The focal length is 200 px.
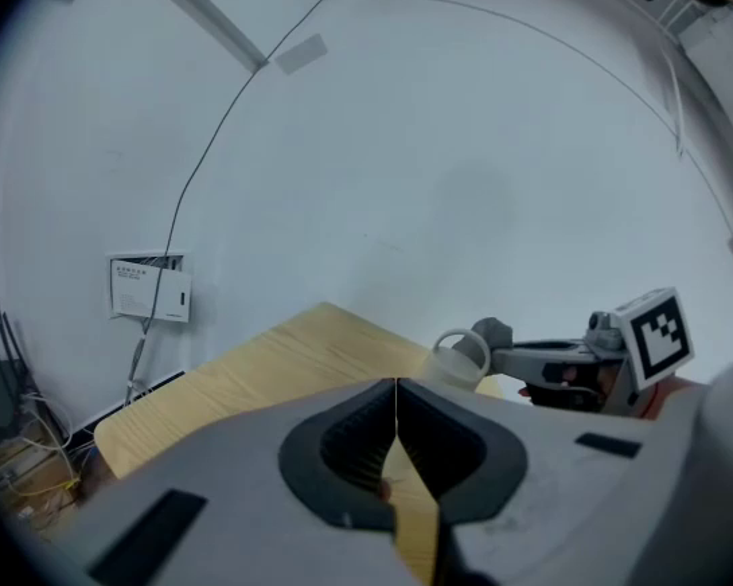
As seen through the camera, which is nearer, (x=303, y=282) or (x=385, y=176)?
(x=385, y=176)

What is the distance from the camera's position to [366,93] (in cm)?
48.9

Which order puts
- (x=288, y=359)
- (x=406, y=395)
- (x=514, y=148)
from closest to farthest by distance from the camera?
(x=406, y=395)
(x=288, y=359)
(x=514, y=148)

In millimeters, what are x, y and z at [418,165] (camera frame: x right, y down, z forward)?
(144, -365, 502)

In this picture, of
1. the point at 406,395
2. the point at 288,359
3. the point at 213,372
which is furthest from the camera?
the point at 288,359

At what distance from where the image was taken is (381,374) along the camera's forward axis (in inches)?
16.15

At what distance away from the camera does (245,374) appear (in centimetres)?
28.6

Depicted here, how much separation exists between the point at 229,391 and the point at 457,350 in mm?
298

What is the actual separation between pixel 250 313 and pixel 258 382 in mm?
559

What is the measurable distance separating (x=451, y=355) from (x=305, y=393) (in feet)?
0.764

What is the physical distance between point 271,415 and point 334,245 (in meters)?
0.578

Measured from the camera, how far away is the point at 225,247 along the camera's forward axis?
73.6 centimetres

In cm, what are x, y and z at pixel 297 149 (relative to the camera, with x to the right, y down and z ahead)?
(-24.5, -47.9, 58.4)

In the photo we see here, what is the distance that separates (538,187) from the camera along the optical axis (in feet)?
1.367

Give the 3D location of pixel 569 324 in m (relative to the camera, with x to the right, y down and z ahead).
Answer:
(0.638, 0.117, 0.461)

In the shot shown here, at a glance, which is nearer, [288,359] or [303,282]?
[288,359]

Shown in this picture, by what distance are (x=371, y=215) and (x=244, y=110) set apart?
70.9 centimetres

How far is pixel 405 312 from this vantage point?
1.958 ft

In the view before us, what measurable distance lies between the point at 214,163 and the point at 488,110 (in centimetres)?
101.5

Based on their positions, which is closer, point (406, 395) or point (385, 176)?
point (406, 395)

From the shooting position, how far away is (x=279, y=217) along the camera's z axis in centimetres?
64.6

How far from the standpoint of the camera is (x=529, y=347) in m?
0.183

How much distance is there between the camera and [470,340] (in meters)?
0.184
